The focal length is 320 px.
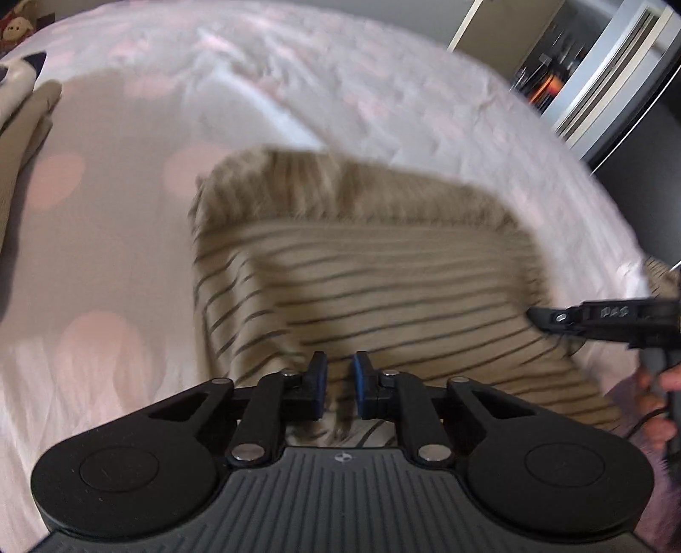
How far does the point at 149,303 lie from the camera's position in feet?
0.578

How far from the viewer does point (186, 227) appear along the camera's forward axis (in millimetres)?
210

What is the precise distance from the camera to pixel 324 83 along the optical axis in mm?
385

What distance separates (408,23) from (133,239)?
1.866 meters

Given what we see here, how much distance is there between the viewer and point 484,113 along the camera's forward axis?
0.547 metres

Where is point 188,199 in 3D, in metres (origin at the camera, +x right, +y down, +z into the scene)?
(-0.120, -0.066, 0.221)

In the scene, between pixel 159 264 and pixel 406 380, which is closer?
pixel 406 380

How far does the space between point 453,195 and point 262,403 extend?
9.59 inches

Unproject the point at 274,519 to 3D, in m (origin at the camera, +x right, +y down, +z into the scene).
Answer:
(-0.011, 0.039, 0.041)

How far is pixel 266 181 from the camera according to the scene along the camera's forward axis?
195 millimetres

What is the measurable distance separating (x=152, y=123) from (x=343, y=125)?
21.4 cm

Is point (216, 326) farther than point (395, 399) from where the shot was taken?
Yes

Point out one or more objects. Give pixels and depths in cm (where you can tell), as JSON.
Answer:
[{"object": "striped garment", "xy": [361, 272]}, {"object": "cupboard", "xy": [565, 64], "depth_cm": 245.2}]

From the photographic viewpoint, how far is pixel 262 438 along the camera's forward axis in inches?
2.49

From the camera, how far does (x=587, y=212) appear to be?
51.0cm

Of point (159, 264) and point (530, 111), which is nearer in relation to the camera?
point (159, 264)

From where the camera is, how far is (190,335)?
17.8cm

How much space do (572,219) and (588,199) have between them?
218 millimetres
